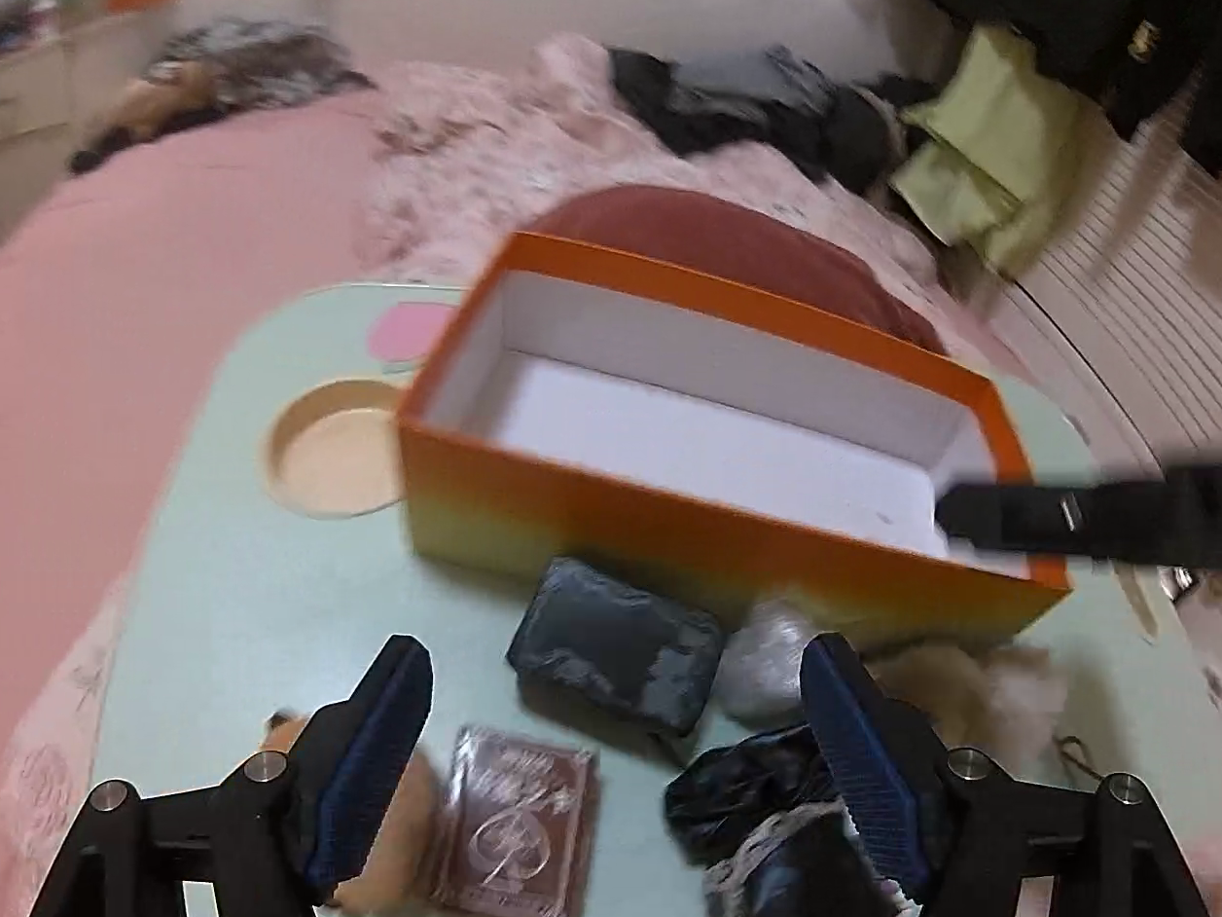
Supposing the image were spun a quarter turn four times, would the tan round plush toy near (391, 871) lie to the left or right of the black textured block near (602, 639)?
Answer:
left
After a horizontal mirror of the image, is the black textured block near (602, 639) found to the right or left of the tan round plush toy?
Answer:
left
